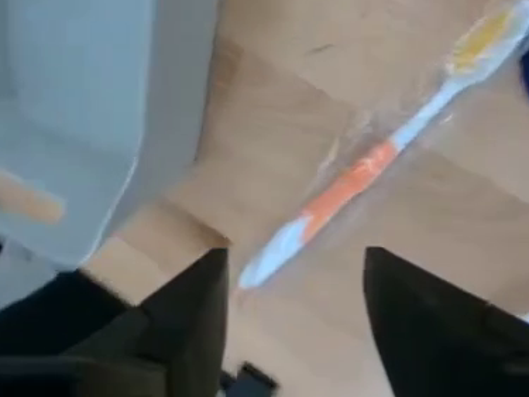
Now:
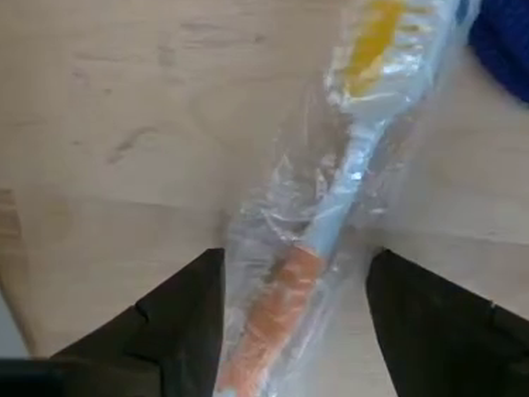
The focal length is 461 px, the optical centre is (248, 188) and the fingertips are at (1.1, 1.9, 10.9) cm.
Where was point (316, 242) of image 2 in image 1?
[396, 141]
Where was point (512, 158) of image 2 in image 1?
[517, 136]
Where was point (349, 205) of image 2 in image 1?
[420, 126]
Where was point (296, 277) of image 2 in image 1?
[379, 157]
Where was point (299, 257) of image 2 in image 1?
[384, 147]
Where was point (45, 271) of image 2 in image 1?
[234, 103]
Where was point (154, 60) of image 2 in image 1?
[358, 10]
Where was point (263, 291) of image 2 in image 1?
[355, 160]
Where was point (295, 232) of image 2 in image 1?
[386, 130]
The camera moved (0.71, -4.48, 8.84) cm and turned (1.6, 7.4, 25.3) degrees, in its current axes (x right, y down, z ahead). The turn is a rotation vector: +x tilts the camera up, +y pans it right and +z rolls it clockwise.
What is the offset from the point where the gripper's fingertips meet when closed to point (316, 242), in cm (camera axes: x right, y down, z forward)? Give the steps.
In image 1: (396, 141)
Lens distortion: small
Corrected for the turn = (396, 141) rotated by (-1.6, -7.4, -25.3) degrees = (304, 111)
Disparity in y = 111 − 242 = -131 px
Pixels from centre = 111 − 188 = -77 px
Depth = (focal length × move down − pixels from centre × move ahead) / disparity = (461 × (-4.48) − (-77) × 8.84) / (-131) = (-2065.28 − (-680.68)) / (-131) = -1384.6 / (-131) = 10.6 cm
Right of the camera = (x − centre x) × depth / focal length = (316 − 248) × 10.6 / 461 = 1.6 cm
Down from the camera = (y − centre y) × depth / focal length = (242 − 188) × 10.6 / 461 = 1.2 cm
From the fingertips = (right, down, depth) − fingertips = (1.6, 1.2, 10.6) − (1.1, 1.9, 10.9) = (0.5, -0.7, -0.3) cm
Between the fingers? yes
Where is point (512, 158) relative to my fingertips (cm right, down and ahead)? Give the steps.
In image 1: (517, 136)
Lens distortion: small
Corrected for the turn = (517, 136) rotated by (-1.6, -7.4, -25.3) degrees = (402, 61)
Disparity in x = 402 − 512 = -110 px
Pixels from centre = 402 − 248 = 154 px
Depth = (focal length × move right − pixels from centre × move ahead) / disparity = (461 × 0.71 − 154 × 8.84) / (-110) = (327.31 − 1361.36) / (-110) = -1034.05 / (-110) = 9.4 cm
Right of the camera = (x − centre x) × depth / focal length = (512 − 248) × 9.4 / 461 = 5.4 cm
Down from the camera = (y − centre y) × depth / focal length = (158 − 188) × 9.4 / 461 = -0.6 cm
From the fingertips = (right, down, depth) − fingertips = (5.4, -0.6, 9.4) − (1.1, 1.9, 10.9) = (4.3, -2.5, -1.5) cm
Between the fingers? no
